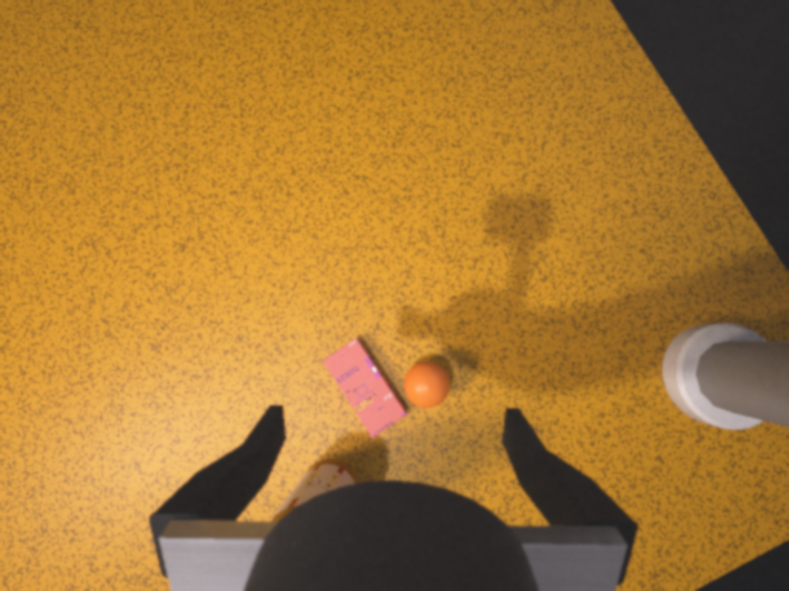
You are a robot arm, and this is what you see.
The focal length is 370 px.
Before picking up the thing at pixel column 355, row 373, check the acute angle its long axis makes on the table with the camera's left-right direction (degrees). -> approximately 56 deg
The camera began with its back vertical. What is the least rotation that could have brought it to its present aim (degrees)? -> approximately 83 deg
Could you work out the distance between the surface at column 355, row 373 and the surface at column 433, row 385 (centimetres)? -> approximately 7 cm
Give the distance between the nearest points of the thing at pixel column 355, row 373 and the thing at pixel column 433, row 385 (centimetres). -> approximately 1 cm
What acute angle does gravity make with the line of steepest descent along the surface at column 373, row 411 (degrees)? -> approximately 90 deg
